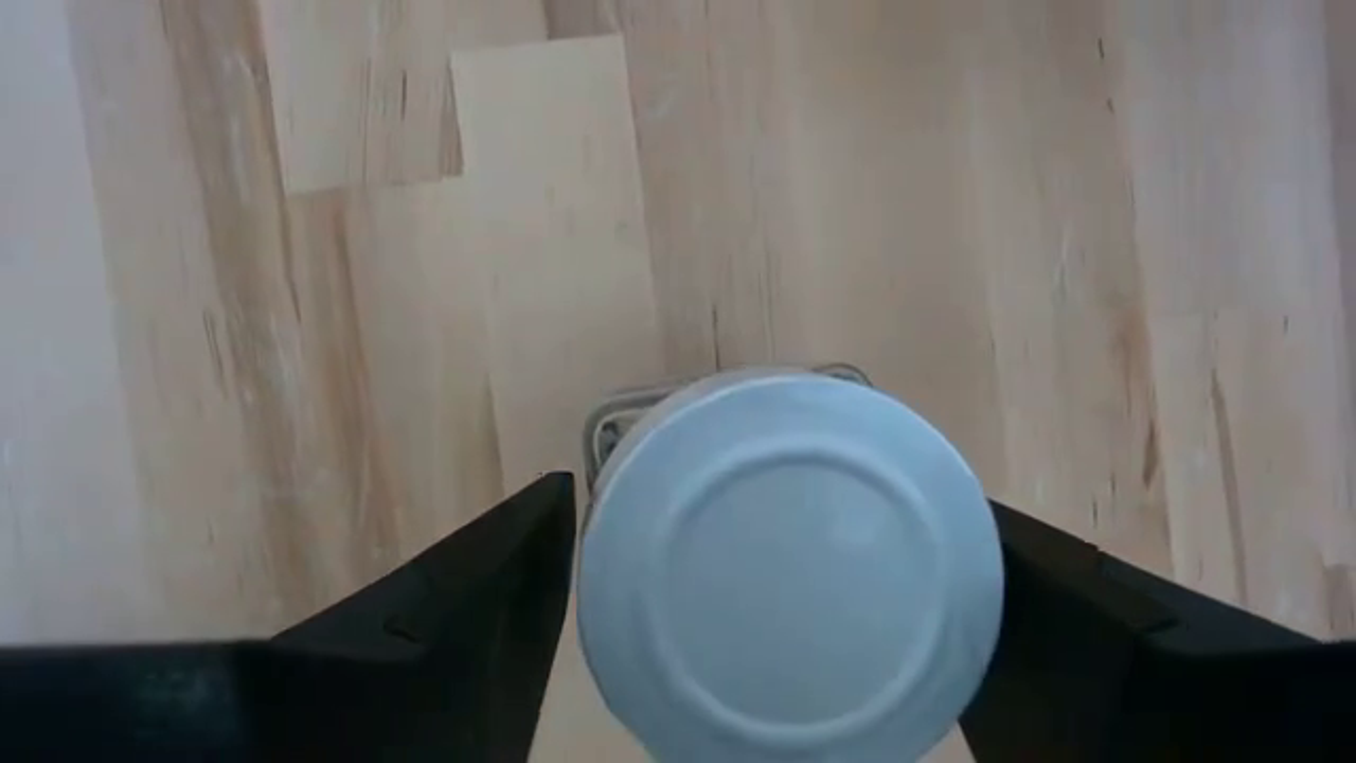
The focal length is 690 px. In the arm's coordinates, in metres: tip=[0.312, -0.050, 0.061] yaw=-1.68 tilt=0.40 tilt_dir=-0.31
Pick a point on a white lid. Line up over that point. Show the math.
White lid: pixel (793, 560)
Spot straight below the gripper: (740, 500)
Error right in the image ≈ -0.002 m
Error up in the image ≈ -0.001 m
Image right, in the arm's axes = (cos(yaw), sin(yaw)) = (cos(-1.68), sin(-1.68)) = (-0.109, -0.994)
Image up, in the arm's axes = (-sin(yaw), cos(yaw)) = (0.994, -0.109)
Move = error right × image right + error up × image up = -0.002 × (-0.109, -0.994) + (-0.001) × (0.994, -0.109) = (-0.001, 0.002) m
Goal = tip + move = (0.312, -0.050) + (-0.001, 0.002) = (0.311, -0.048) m
Length of the move = √((-0.001)² + 0.002²) = 0.002 m
Lined up before moving (within 0.02 m)? 0.002 < 0.02, so yes
